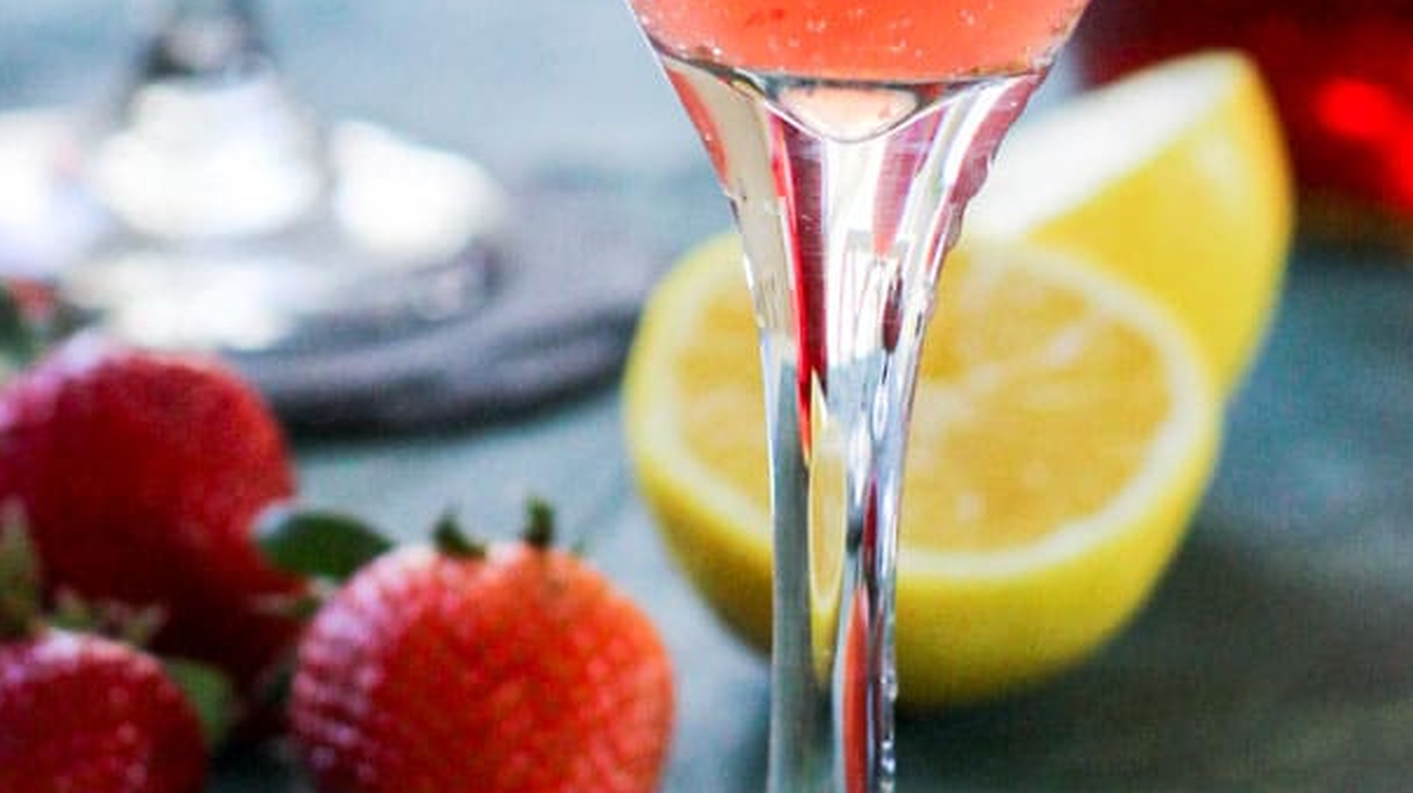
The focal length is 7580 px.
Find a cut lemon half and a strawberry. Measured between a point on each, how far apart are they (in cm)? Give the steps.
Cut lemon half: pixel (986, 466), depth: about 70.3 cm
Strawberry: pixel (480, 731), depth: about 64.3 cm
Difference in the image plane: about 4.6 cm
Depth difference = 70.3 - 64.3 = 6.0 cm
Distance = sqrt(difference in the image plane^2 + depth difference^2) = sqrt(4.6^2 + 6.0^2) = 7.6 cm
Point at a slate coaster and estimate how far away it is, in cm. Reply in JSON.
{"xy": [307, 382], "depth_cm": 75.5}
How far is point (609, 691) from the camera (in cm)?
65.2
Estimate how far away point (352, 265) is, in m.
0.788
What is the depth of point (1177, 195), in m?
0.746
